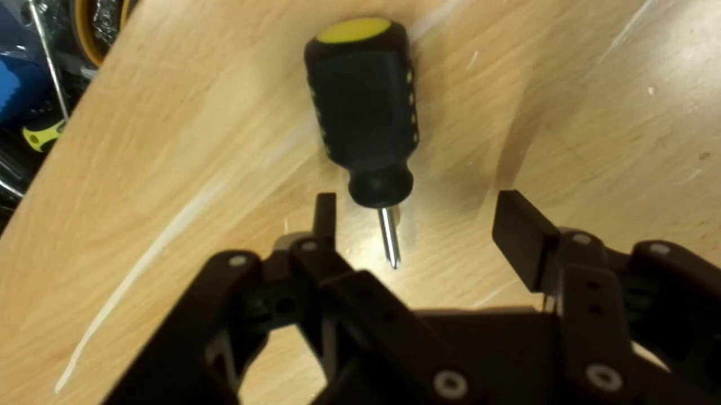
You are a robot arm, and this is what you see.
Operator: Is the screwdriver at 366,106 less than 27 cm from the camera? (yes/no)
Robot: yes
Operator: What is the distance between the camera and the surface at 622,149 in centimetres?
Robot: 19.2 cm
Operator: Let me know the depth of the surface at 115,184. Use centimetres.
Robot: 21.6 cm
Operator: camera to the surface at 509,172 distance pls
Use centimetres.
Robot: 20.2 cm
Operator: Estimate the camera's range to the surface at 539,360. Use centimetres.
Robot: 8.1 cm
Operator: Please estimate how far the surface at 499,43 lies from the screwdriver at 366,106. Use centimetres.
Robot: 6.4 cm
